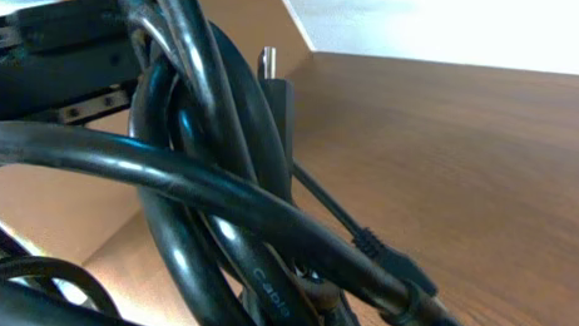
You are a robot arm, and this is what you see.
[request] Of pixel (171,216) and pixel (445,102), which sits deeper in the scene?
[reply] pixel (445,102)
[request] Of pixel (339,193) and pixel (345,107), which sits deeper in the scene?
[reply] pixel (345,107)
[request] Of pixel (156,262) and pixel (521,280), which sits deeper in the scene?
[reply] pixel (156,262)
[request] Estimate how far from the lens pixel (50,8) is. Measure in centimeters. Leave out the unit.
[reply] 20.7
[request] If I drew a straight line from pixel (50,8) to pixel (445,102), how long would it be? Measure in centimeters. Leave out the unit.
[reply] 63.7
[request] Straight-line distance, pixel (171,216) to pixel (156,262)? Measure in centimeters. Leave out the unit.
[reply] 79.0
